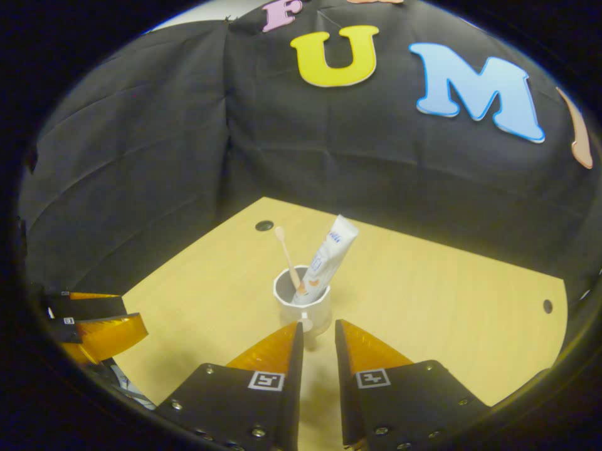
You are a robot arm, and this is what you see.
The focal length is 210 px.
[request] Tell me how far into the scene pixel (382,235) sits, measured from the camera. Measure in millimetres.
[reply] 574
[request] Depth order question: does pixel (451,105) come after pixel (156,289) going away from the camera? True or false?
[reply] false
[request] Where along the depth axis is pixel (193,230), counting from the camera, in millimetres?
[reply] 989
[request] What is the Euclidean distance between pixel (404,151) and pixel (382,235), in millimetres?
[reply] 298
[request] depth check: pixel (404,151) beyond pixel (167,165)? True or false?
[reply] false
